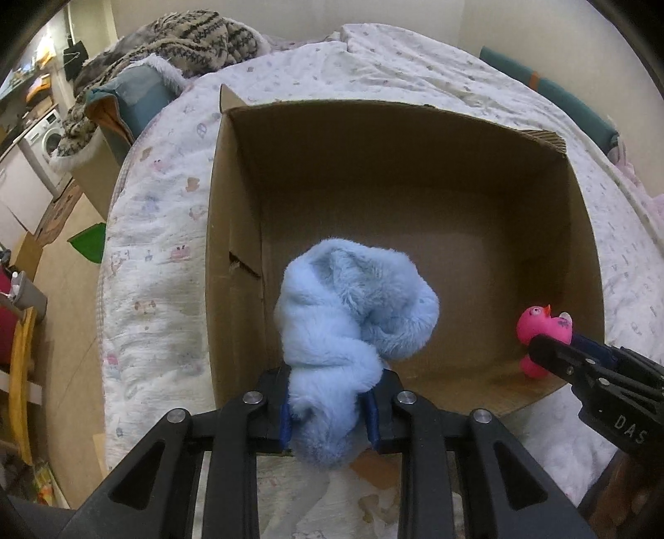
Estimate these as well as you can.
depth from camera for point column 422, row 377 19 cm.
depth from camera for the open cardboard box at column 233, row 232 14 cm.
depth from camera for the duck at column 544, row 332 12 cm.
depth from camera for point column 343, row 274 10 cm.
